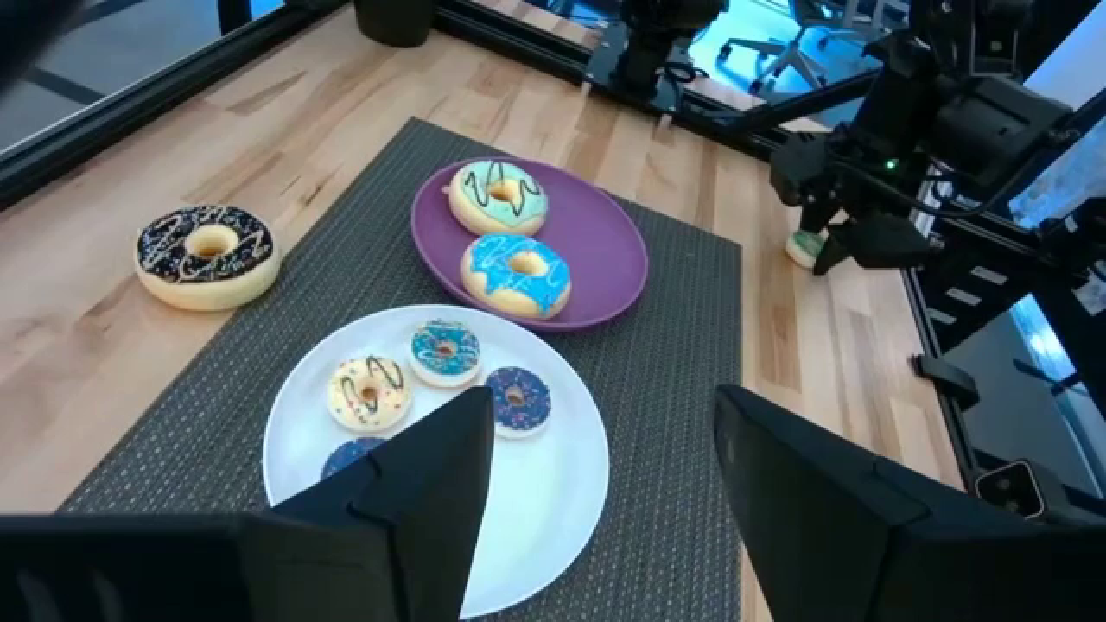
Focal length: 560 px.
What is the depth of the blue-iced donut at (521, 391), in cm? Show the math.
True span: about 4.7 cm
Opposite edges: (513, 367), (528, 435)
Apparent span = sqrt((528 - 513)^2 + (435 - 367)^2) = 70 px
Depth = focal length * true span / apparent span = 560 * 4.7 / 70 = 37.6 cm
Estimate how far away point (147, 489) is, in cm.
28.4
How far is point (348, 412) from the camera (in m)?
0.321
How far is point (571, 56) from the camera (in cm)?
71.9
